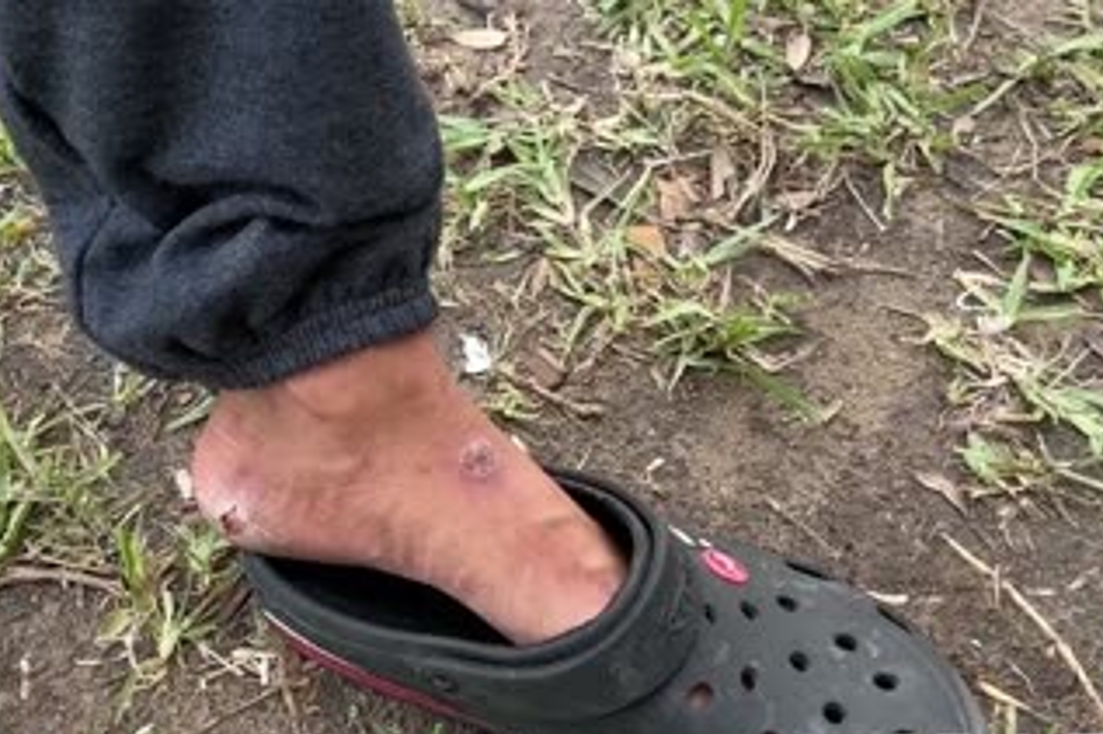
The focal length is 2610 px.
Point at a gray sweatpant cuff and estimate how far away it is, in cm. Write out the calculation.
Pixel: (325, 339)
Endpoints: (193, 380), (433, 297)
Size in pixels = √((433 − 193)² + (380 − 297)²) = 254 px
Physical size ≈ 8.4 cm
Distance from the camera = focal length × physical size / size in pixels = 2610 × 8.4 / 254 = 86.3 cm
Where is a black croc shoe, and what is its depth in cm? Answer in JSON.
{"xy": [680, 690], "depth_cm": 95.0}
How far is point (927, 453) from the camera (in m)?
1.097
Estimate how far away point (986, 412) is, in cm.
110.9
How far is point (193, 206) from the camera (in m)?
0.828
